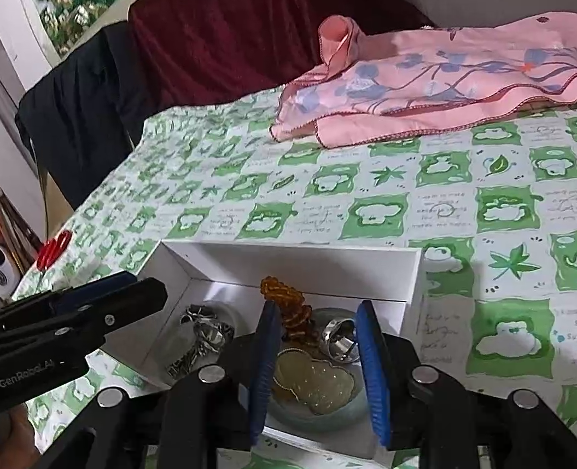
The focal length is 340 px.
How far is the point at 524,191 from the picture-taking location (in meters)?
0.192

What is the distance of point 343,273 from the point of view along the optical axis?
177 millimetres

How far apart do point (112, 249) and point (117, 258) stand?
27mm

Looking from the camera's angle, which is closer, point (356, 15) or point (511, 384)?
point (511, 384)

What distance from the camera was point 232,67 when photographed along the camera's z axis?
552mm

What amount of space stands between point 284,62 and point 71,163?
2.429ft

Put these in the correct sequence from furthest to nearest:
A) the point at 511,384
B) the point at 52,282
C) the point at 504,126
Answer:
the point at 52,282 > the point at 504,126 > the point at 511,384

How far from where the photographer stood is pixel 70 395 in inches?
8.58

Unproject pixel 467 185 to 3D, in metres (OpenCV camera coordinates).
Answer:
(0.130, -0.036, 0.218)

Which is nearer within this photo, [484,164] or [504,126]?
[484,164]

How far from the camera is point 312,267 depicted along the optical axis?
7.25 inches

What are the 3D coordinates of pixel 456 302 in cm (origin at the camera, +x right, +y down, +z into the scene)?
(9.0, 3.7, 16.3)

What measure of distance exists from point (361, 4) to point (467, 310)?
22.25 inches

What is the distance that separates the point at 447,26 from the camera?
517 mm

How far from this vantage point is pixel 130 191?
0.479m

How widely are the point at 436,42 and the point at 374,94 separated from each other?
0.254 metres

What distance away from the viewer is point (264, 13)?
451 millimetres

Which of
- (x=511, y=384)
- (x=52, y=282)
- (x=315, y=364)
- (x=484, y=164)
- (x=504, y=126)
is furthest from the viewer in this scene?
(x=52, y=282)

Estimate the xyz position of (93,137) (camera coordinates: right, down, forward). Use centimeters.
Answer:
(-56.0, -26.9, 81.1)

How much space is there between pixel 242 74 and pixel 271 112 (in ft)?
0.524

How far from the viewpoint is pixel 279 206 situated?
29.2 cm

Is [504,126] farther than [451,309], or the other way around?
[504,126]

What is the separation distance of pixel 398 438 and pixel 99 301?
0.143 m
